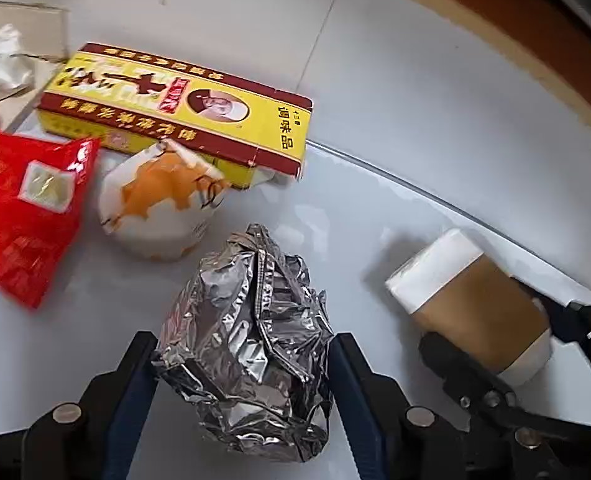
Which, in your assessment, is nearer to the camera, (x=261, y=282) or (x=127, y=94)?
(x=261, y=282)

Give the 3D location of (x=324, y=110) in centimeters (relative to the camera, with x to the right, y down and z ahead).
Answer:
(1.7, -7.1, 20.4)

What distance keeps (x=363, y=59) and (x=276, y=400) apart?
15.6 centimetres

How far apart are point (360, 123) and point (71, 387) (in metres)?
0.193

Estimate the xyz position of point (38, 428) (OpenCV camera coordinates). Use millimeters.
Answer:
(-50, 38, 57)

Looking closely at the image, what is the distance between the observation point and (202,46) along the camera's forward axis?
0.181 meters

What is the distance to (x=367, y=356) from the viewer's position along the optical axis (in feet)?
0.576

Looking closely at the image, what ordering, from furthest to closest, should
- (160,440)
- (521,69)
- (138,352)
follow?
(521,69)
(160,440)
(138,352)

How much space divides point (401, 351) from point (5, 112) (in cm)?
25.7

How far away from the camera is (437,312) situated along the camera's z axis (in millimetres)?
167

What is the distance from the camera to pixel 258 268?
10.9 centimetres

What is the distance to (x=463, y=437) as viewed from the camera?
0.070 metres

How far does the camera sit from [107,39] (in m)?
0.183

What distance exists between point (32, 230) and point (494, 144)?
0.238 metres

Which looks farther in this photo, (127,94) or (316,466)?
(127,94)

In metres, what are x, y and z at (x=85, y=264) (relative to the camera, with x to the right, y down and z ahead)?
(-0.092, 0.011, 0.151)

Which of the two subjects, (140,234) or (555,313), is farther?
(555,313)

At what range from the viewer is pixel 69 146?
0.492ft

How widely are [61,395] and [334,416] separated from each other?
0.112 m

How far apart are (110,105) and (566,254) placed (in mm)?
322

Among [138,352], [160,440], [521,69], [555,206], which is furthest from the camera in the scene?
[555,206]

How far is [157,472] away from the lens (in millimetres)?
122

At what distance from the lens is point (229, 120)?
178 mm
